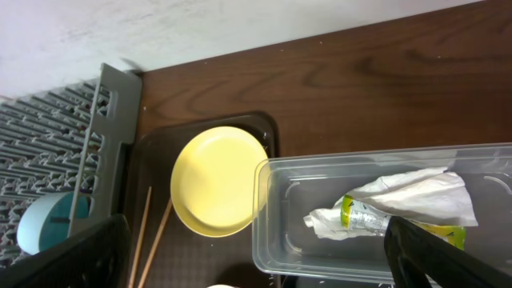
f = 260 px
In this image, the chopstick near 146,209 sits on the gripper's left.
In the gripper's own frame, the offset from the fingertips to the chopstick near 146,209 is 0.203 m left, 0.244 m down and 0.317 m forward.
